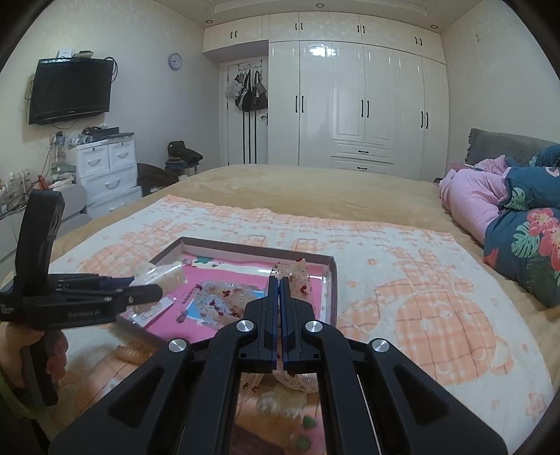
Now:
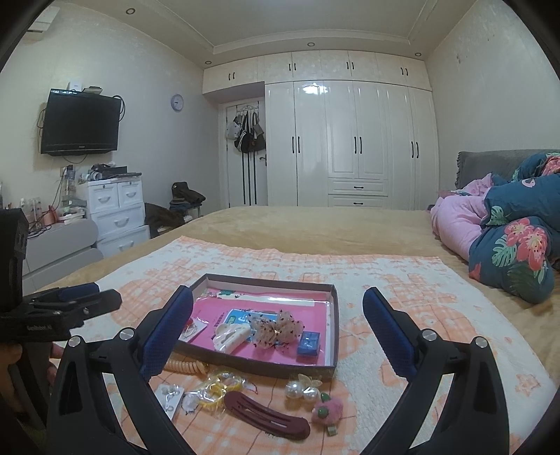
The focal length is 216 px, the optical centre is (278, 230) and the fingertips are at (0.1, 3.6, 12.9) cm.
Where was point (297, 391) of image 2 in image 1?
[273, 408]
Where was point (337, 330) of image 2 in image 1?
[334, 318]
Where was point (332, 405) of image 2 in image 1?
[316, 436]
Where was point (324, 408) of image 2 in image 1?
[306, 439]
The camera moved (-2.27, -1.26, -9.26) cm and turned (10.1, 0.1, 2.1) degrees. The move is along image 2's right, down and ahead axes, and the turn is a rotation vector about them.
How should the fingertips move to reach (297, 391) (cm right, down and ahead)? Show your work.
Match in image 1: (273, 408)
Lens distortion: too large to triangulate
Depth by eye ≈ 20.3 cm
Right of the camera ≈ 2.3 cm
Down from the camera ≈ 19.2 cm
Offset = (right, down, depth) − fingertips = (2.3, 19.2, 20.3) − (0.1, 3.6, 12.9) = (2.2, 15.6, 7.4) cm
Between the fingers? no
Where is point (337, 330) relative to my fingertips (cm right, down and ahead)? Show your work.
Match in image 1: (334, 318)
Lens distortion: too large to triangulate
Depth by eye ≈ 30.5 cm
Right of the camera ≈ 9.4 cm
Down from the camera ≈ 15.9 cm
Offset = (right, down, depth) − fingertips = (9.4, 15.9, 30.5) − (0.1, 3.6, 12.9) = (9.3, 12.3, 17.6) cm
Between the fingers? no
